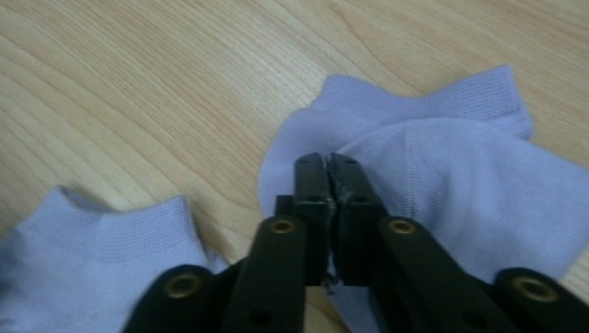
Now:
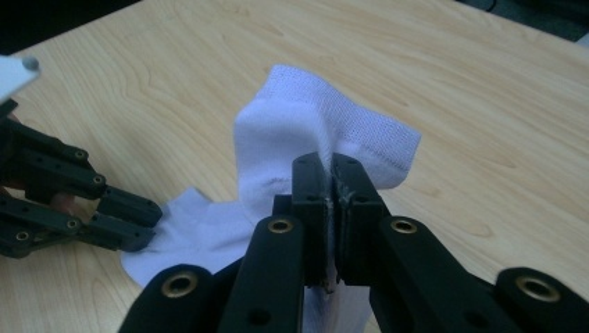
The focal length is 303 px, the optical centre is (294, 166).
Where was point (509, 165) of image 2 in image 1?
out of view
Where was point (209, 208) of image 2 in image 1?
[100, 231]
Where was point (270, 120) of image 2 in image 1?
moved
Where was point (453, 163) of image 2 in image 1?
[545, 53]
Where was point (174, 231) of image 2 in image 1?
[44, 285]
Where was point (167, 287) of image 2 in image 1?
on the gripper
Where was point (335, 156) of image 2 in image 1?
moved
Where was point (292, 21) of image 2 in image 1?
out of view
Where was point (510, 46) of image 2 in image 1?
out of view
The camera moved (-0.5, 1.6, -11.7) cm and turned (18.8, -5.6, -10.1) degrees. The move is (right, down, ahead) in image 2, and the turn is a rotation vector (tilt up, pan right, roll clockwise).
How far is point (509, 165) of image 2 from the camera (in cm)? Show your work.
Same point in image 1: out of view, so can't triangulate
Estimated depth ~ 23.2 cm
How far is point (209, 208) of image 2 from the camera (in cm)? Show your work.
Same point in image 1: (100, 231)
Lens distortion: small
With the camera's turn undone = (100, 231) rotated by (-18.8, 5.6, 10.1) degrees = (103, 302)
Disparity in x = 103 - 209 = -106 px
Pixels from centre = 103 - 294 = -191 px
Depth = (focal length * move right - pixels from centre * move ahead) / disparity = (303 * (-0.5) - (-191) * (-11.7)) / (-106) = (-151.5 - 2234.7) / (-106) = -2386.2 / (-106) = 22.5 cm
